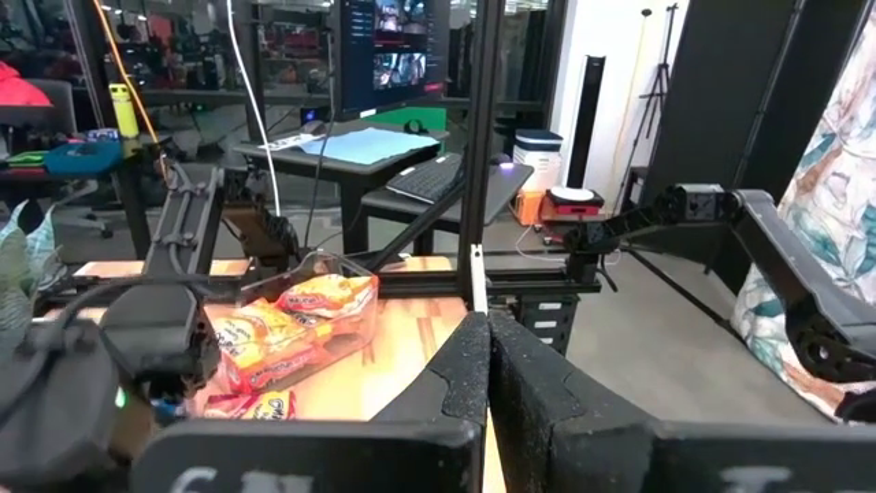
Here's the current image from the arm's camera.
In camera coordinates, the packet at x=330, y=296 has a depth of 0.655 meters.
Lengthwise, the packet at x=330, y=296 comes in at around 0.132 meters.
